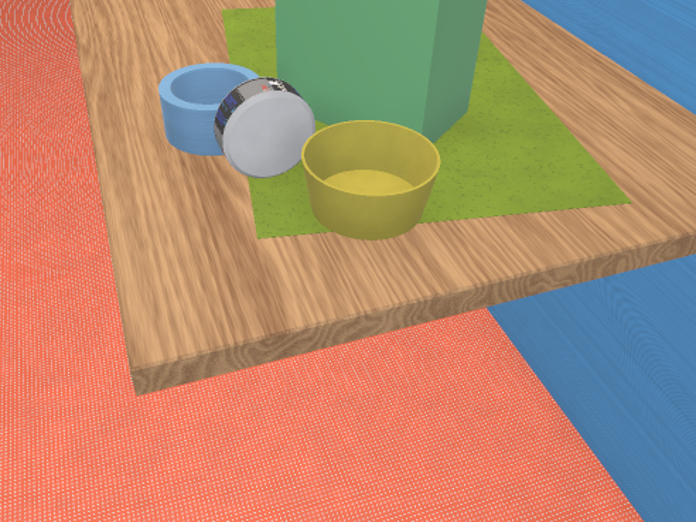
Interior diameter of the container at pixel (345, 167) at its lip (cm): 10.9
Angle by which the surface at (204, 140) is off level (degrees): 90
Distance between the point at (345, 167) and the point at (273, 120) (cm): 8.2
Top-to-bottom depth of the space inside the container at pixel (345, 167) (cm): 4.5
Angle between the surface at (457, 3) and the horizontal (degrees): 90
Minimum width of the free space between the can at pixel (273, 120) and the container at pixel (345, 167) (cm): 1.3
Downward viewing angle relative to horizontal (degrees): 41
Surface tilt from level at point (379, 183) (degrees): 0
